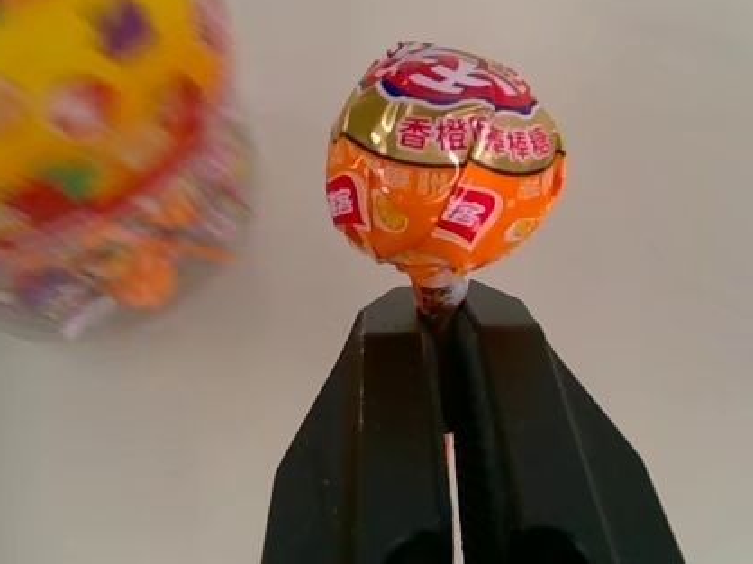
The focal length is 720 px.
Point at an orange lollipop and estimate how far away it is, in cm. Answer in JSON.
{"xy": [445, 161], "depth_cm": 7.9}
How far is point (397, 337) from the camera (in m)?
0.08
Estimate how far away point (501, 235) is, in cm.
8.2
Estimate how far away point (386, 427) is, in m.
0.07
